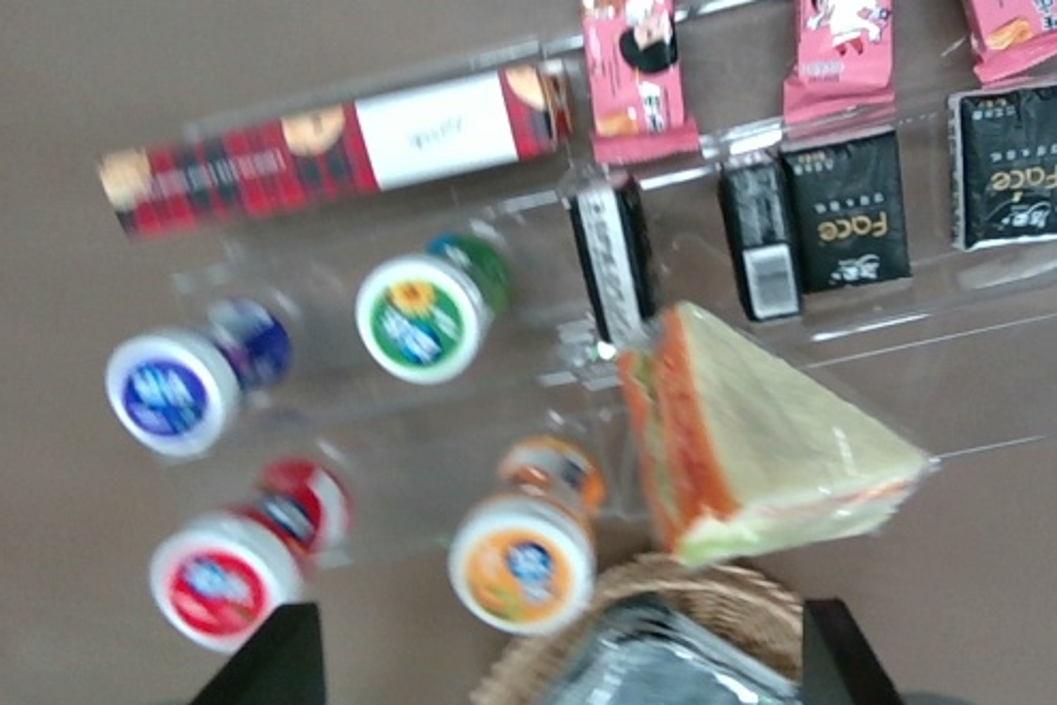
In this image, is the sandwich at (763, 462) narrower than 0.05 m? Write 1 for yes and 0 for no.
0
